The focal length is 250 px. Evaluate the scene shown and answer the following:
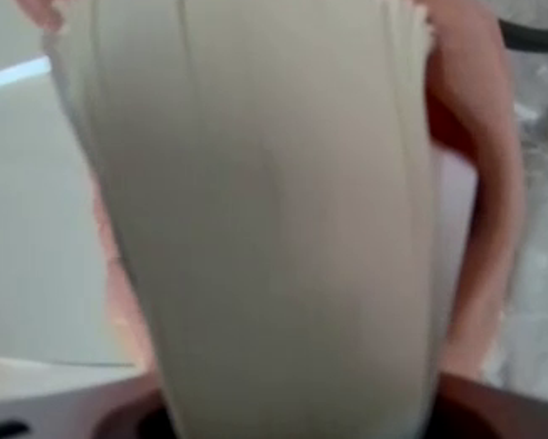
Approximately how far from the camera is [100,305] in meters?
1.13

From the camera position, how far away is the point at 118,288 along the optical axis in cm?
57.3

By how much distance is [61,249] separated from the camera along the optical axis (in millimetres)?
965

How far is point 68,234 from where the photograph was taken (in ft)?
3.09

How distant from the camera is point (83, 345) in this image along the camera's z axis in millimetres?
1246

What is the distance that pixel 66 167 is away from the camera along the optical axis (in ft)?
2.71

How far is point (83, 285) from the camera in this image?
1.06 m

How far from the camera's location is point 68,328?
116.9 cm

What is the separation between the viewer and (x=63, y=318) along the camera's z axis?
3.722 ft
